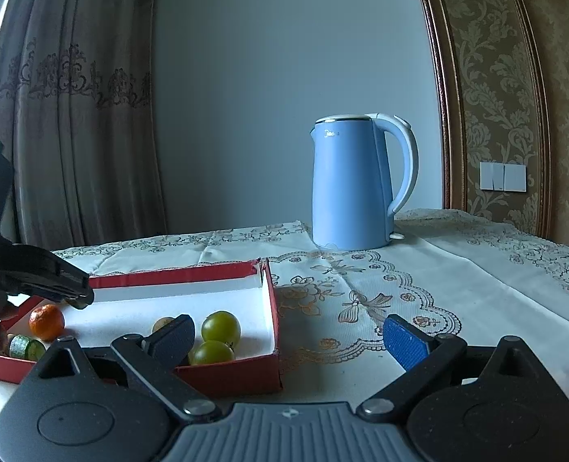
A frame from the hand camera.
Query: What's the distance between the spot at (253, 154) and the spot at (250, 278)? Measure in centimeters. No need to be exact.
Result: 93 centimeters.
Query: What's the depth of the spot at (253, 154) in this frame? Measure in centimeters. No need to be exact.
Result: 121 centimeters.
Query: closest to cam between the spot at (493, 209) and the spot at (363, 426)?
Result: The spot at (363, 426).
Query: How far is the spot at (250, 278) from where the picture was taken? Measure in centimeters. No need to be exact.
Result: 36 centimeters.
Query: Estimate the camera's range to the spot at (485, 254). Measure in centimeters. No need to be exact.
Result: 41 centimeters.
